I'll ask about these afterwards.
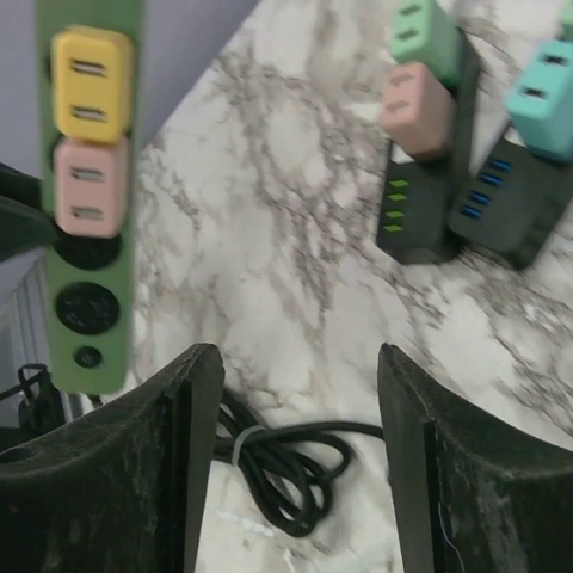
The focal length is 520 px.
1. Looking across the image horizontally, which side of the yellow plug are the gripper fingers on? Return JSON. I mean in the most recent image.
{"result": "right"}
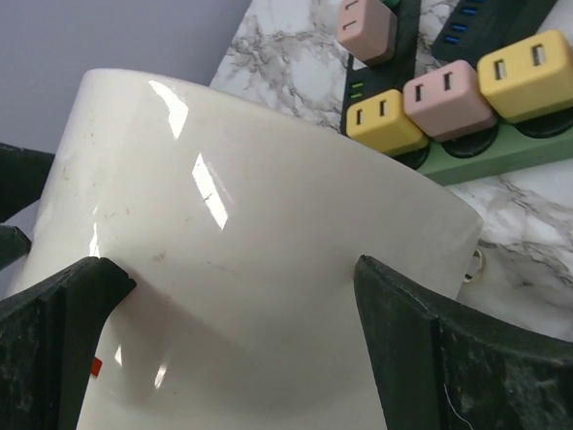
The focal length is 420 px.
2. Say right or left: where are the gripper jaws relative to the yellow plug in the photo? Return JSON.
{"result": "left"}
